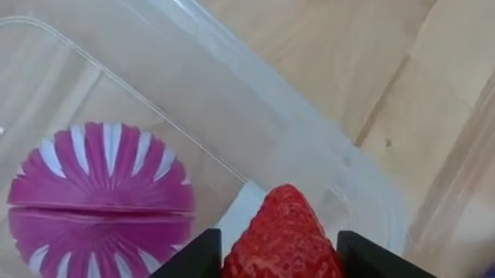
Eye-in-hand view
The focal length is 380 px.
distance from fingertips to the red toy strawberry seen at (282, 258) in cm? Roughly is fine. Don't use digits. two centimetres
